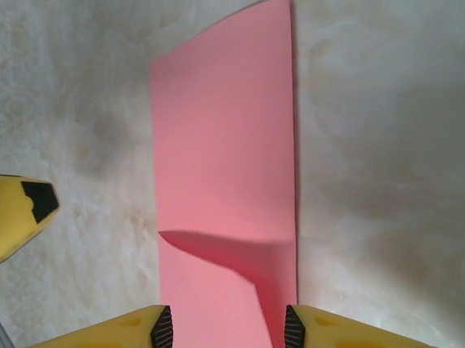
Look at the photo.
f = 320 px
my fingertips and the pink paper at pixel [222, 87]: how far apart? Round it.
Around 4 inches, I'd say.
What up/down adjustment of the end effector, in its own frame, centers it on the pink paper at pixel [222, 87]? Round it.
Shift 2 inches up.
